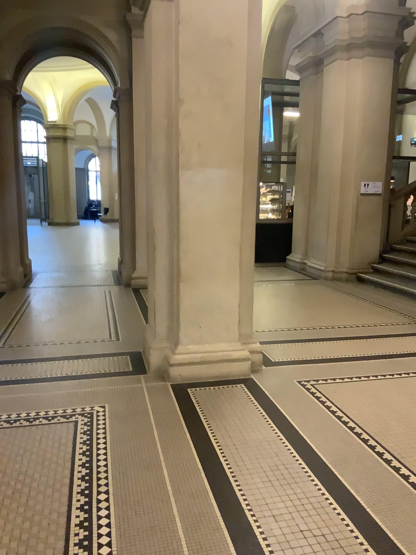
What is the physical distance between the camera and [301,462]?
2662mm

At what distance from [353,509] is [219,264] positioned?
209 centimetres

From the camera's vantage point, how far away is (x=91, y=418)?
3146 mm

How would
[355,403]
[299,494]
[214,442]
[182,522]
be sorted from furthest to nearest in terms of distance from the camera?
[355,403]
[214,442]
[299,494]
[182,522]

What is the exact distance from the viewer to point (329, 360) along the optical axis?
4.34 metres

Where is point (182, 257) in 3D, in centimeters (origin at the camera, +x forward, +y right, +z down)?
(376, -20, -11)

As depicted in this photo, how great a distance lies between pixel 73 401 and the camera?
3.42m

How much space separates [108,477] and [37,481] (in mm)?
374

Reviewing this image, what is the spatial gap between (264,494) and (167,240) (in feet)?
6.79

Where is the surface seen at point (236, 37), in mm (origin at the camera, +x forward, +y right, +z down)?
(3664, 230, -1859)

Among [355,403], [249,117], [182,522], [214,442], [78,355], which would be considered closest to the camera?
[182,522]

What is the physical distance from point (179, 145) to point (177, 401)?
1960mm

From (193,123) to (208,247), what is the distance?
0.97 meters

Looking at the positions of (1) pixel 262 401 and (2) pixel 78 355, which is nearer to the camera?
(1) pixel 262 401

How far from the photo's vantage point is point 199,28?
138 inches

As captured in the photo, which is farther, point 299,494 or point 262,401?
point 262,401

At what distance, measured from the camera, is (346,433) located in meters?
2.98

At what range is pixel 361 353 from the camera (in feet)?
14.7

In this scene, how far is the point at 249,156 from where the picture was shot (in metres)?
3.92

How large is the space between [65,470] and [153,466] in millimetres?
488

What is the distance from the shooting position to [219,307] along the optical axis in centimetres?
391

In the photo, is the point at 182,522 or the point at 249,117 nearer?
the point at 182,522

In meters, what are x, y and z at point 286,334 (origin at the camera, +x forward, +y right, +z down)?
(4.91, 0.84, 0.66)
